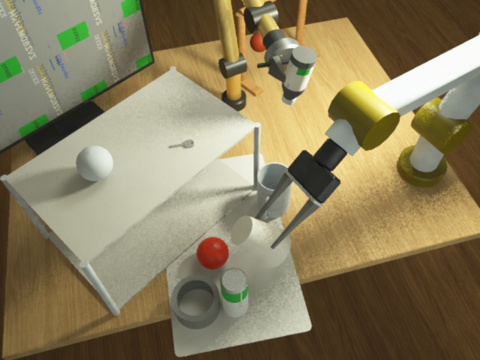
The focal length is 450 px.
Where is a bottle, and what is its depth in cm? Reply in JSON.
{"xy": [298, 73], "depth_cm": 86.7}
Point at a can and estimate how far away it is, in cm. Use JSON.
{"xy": [235, 292], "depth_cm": 83.3}
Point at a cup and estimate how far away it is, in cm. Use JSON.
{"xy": [260, 241], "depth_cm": 85.4}
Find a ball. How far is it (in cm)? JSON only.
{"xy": [256, 43], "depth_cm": 128.8}
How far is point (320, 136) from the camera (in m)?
1.24
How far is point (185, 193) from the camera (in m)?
1.12
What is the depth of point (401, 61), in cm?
257.9
